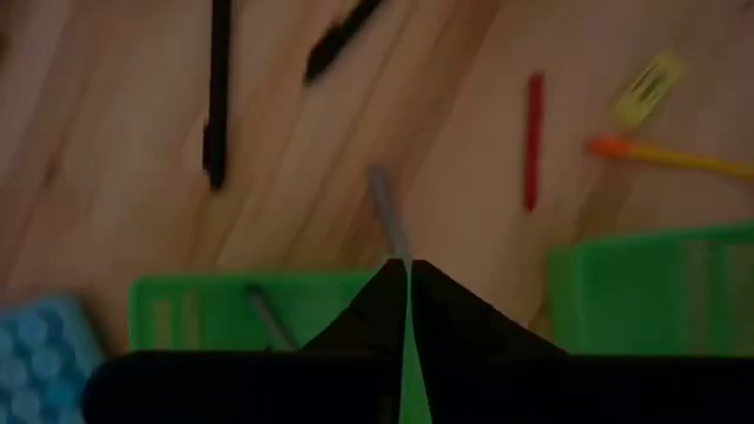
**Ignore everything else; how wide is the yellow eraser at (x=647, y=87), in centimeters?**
About 2 cm, judging by the image.

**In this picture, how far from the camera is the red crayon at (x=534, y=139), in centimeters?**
Approximately 25 cm.

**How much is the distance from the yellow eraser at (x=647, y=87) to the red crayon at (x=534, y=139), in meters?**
Looks like 0.08 m.

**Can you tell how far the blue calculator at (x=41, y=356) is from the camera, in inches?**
I'd say 8 in.

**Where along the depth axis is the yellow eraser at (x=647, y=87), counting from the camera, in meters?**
0.25 m or so.

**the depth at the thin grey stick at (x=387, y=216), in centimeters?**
That's 25 cm.

